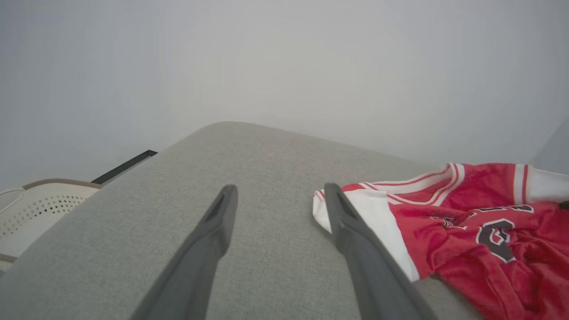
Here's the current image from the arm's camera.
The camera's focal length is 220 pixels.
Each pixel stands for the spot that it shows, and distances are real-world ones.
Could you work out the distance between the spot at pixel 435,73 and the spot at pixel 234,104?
approx. 61.0cm
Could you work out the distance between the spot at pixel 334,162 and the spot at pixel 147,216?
approx. 30.0cm
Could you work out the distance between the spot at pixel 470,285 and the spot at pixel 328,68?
approx. 57.3cm
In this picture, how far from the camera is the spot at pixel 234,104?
approx. 76.4cm
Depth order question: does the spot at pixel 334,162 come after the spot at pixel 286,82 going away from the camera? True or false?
false
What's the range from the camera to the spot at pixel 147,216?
approx. 26.7cm
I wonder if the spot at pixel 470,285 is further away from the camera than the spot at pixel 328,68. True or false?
false
